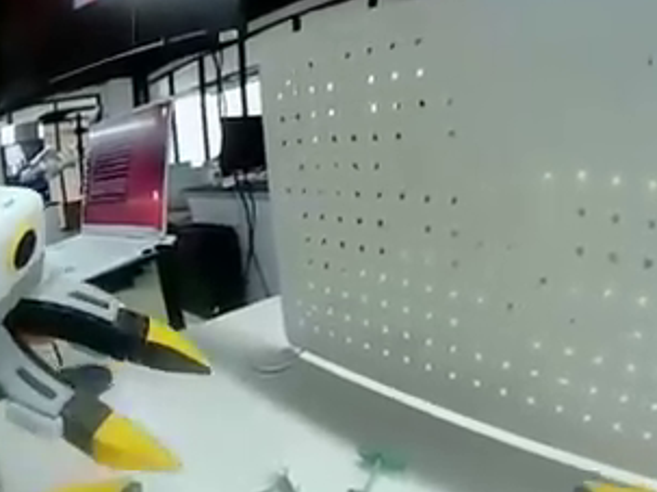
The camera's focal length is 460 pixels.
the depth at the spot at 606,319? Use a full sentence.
Along the camera's viewing axis, the spot at 606,319 is 27.2 centimetres out.
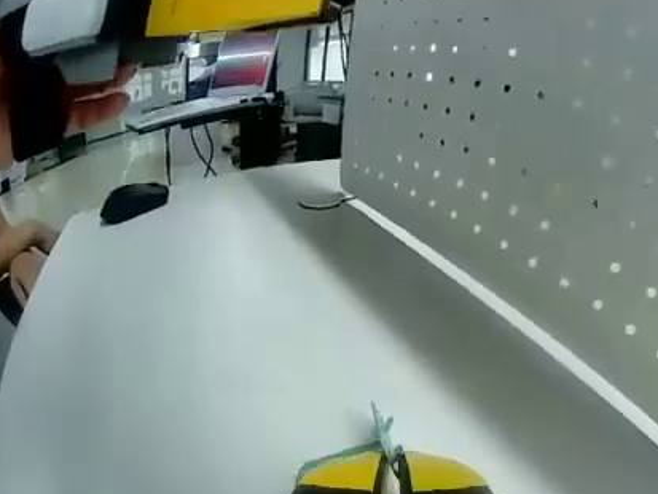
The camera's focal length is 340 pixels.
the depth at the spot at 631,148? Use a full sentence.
Along the camera's viewing axis, the spot at 631,148 is 11.4 centimetres out.
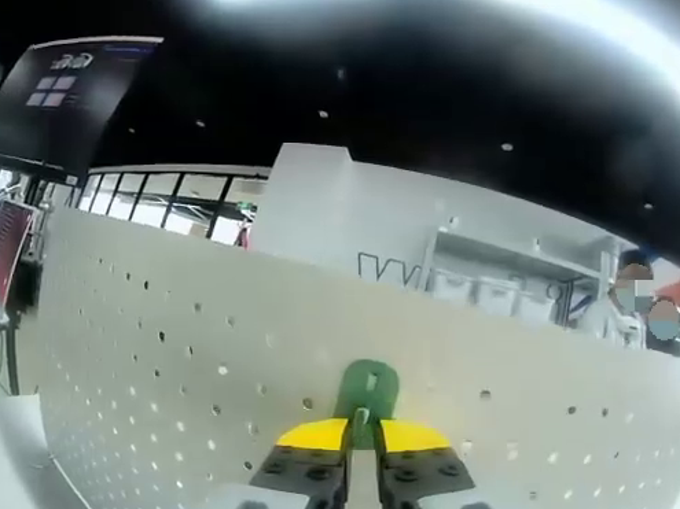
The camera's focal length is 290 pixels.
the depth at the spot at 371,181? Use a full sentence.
Along the camera's viewing axis, the spot at 371,181 is 283.7 centimetres out.
